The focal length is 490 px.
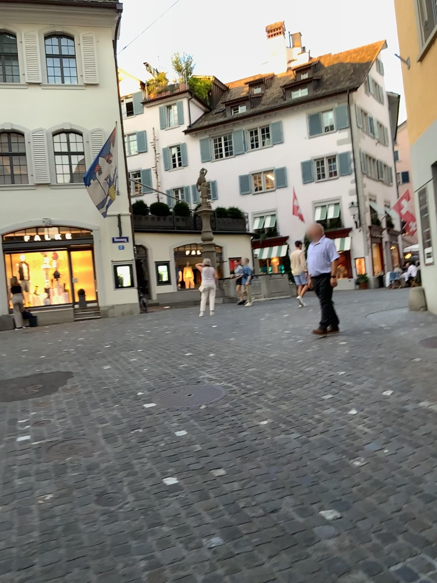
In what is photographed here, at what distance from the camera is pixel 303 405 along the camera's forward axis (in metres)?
4.14

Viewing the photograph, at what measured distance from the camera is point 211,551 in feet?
7.40

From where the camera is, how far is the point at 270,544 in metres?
2.29

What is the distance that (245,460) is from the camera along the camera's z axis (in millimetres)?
3164

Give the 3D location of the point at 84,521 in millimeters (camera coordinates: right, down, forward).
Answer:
(-694, 1231, 2531)

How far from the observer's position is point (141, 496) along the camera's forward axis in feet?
9.05

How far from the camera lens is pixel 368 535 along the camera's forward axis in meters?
2.31

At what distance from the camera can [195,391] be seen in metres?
4.79

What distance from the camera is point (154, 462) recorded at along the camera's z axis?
3.19 metres

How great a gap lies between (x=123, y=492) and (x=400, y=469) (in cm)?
165

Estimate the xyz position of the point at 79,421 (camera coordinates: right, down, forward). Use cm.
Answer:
(-117, 115, 412)

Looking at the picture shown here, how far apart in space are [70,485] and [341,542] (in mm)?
1611

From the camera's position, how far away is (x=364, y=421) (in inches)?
145

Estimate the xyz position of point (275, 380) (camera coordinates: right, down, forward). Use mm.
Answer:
(591, 972, 4961)
